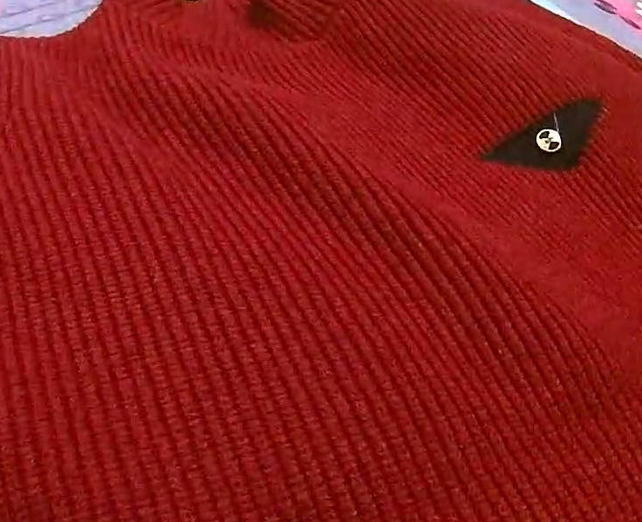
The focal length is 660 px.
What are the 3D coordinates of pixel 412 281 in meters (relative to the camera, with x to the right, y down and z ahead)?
(0.028, 0.005, 0.199)

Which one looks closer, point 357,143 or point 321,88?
point 357,143

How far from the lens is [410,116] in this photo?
0.29 metres

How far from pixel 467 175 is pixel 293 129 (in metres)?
0.08

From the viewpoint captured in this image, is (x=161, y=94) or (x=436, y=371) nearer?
(x=436, y=371)

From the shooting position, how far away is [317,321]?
0.18m

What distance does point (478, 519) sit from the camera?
14.9 cm

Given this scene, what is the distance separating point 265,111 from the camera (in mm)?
243

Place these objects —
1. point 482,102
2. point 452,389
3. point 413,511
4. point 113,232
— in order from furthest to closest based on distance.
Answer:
point 482,102, point 113,232, point 452,389, point 413,511

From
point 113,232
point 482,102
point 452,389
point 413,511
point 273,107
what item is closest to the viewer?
point 413,511

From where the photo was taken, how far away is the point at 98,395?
0.507 feet

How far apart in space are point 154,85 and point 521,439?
0.19 meters

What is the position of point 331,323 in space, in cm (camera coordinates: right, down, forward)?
(0.3, 1.7, 18.2)

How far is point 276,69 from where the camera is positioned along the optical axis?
12.02 inches

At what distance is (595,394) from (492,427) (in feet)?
0.12

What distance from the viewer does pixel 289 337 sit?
0.18m

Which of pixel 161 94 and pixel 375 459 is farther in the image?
pixel 161 94

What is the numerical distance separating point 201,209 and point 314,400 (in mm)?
82

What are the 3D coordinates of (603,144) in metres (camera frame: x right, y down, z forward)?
(0.132, -0.057, 0.281)

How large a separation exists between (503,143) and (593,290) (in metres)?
0.09

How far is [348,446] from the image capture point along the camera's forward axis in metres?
0.16

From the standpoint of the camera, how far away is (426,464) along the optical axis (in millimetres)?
157

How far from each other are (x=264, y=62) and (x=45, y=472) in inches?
8.99
